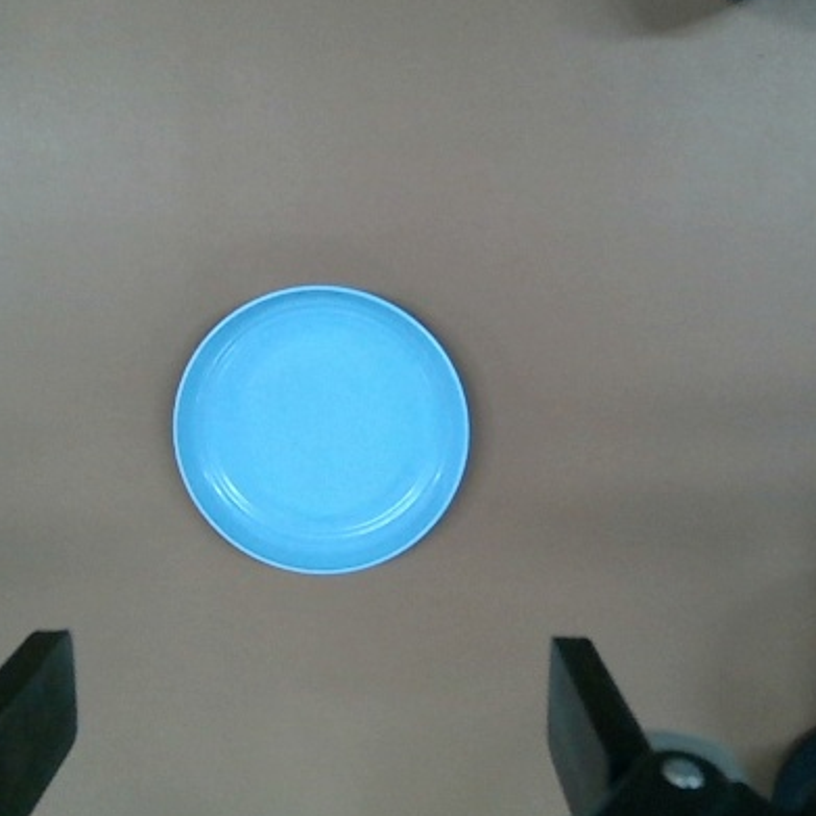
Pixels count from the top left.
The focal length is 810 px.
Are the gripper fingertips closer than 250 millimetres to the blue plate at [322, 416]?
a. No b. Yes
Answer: a. No
